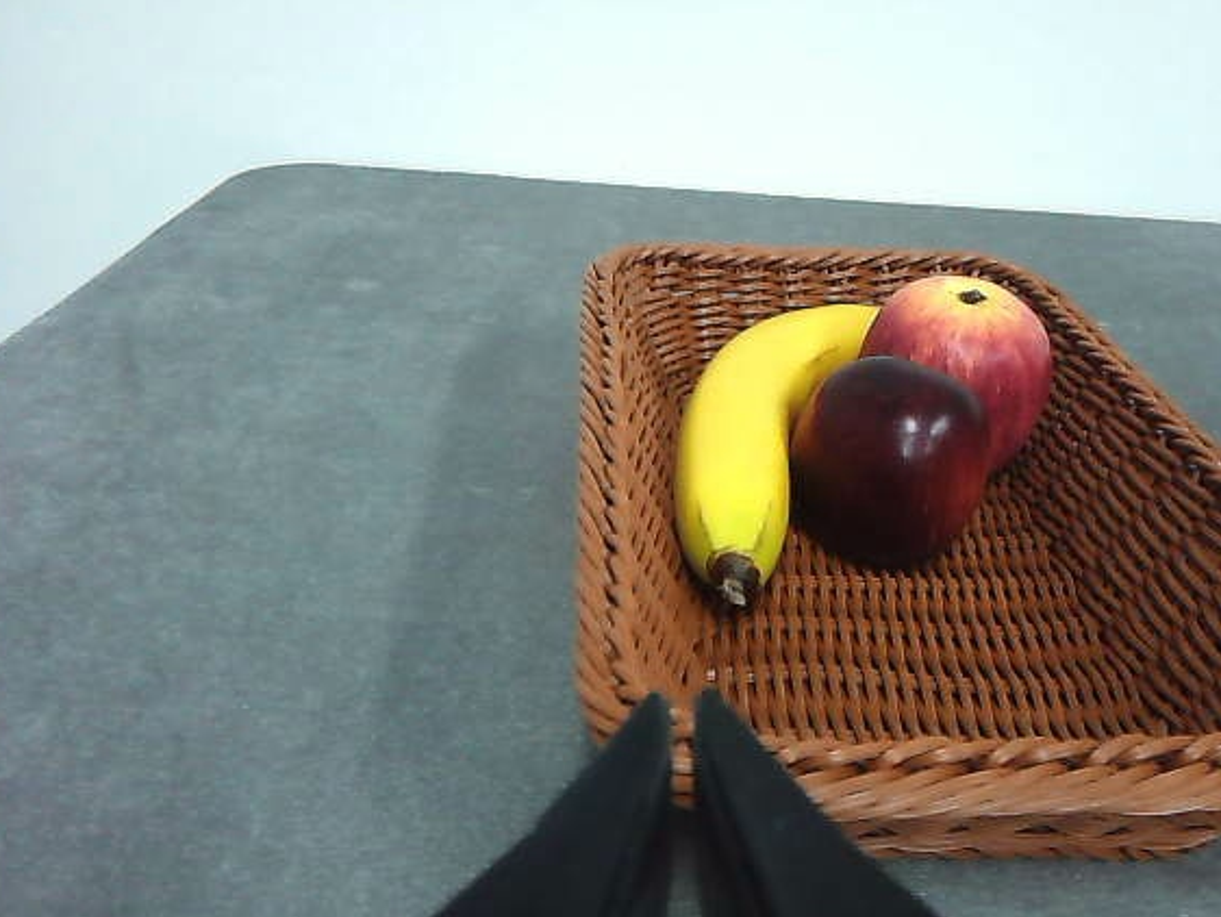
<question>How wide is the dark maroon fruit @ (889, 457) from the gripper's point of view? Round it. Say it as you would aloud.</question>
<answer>Six centimetres</answer>
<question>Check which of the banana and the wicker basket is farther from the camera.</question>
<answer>The banana</answer>
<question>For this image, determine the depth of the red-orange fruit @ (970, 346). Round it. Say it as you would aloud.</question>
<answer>Thirty-four centimetres</answer>
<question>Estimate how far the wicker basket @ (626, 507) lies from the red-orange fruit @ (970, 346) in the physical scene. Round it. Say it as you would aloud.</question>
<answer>Fifteen centimetres</answer>
